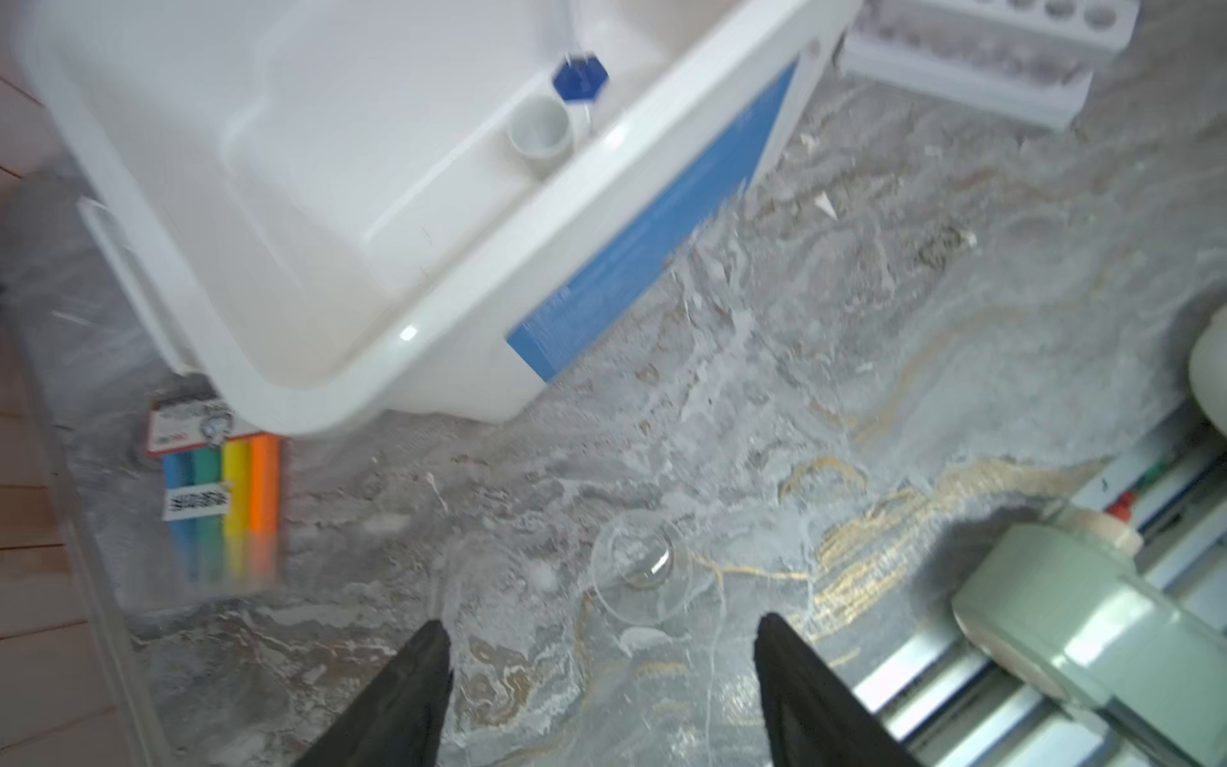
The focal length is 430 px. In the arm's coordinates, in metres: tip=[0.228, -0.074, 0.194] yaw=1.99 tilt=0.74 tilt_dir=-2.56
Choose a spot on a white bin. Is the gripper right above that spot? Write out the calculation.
White bin: pixel (346, 398)
Spot straight below the gripper: (638, 563)
Error right in the picture: about -0.073 m
Error up in the picture: about 0.057 m
Picture right, in the arm's axes = (cos(yaw), sin(yaw)) = (cos(1.99), sin(1.99)) = (-0.407, 0.913)
Picture up, in the arm's axes = (-sin(yaw), cos(yaw)) = (-0.913, -0.407)
Move = error right * picture right + error up * picture up = -0.073 * (-0.407, 0.913) + 0.057 * (-0.913, -0.407) = (-0.022, -0.090) m
Goal = tip + move = (0.228, -0.074) + (-0.022, -0.090) = (0.206, -0.164) m
Distance to move = sqrt((-0.022)^2 + (-0.090)^2) = 0.093 m
Lined up (within 0.02 m)? 0.093 >= 0.02, so no
